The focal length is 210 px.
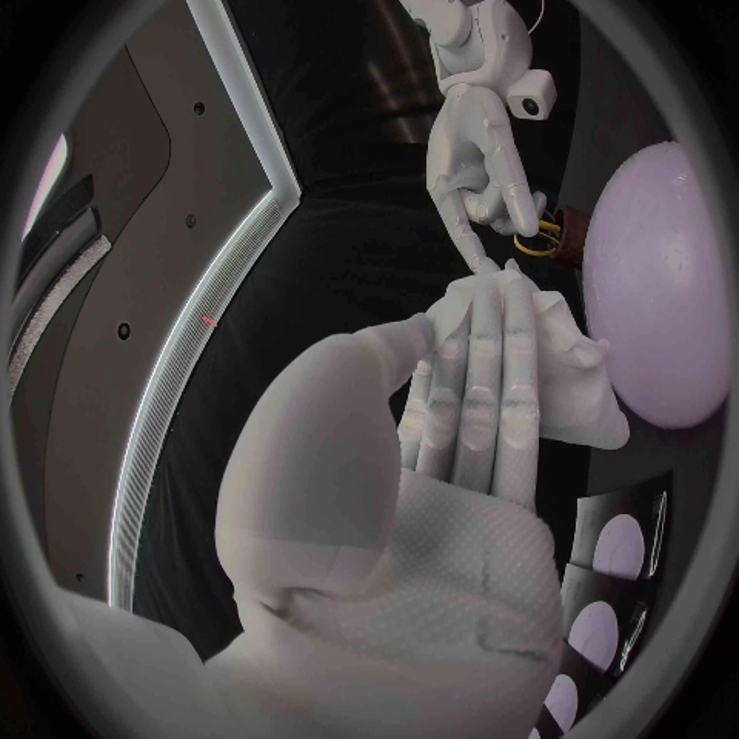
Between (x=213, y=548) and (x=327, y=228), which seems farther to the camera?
(x=327, y=228)

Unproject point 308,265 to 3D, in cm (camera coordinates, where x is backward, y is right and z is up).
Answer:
(-106.6, -34.9, 46.5)

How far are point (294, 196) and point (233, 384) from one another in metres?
1.35

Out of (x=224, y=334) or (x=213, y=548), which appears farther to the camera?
(x=224, y=334)

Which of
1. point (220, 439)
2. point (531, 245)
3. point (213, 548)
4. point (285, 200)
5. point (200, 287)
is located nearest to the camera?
point (531, 245)

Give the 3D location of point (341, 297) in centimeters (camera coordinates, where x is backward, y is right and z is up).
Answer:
(-88.9, -13.6, 25.6)

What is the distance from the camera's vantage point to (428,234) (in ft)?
2.95

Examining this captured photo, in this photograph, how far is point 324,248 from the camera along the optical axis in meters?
1.09

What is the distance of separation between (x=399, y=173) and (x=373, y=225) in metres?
0.37

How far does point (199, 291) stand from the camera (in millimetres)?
999

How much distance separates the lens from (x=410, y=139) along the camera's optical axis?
0.86m

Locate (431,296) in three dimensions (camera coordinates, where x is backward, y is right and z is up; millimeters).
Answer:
(-761, 229, 228)

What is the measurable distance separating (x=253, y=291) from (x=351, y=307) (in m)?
0.74

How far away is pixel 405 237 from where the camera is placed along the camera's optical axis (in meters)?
0.93

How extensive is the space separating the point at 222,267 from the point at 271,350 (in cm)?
73.9

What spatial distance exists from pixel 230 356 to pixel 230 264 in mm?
583

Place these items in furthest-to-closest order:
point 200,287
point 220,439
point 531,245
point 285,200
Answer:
1. point 285,200
2. point 200,287
3. point 220,439
4. point 531,245

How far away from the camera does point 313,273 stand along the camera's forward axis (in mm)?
1023

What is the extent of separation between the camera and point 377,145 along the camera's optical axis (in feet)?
3.15

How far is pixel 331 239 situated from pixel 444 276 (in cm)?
68.8

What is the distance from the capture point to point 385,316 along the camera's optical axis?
30.75 inches

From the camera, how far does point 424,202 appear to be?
39.95 inches

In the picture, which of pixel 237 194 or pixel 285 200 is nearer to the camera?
pixel 237 194
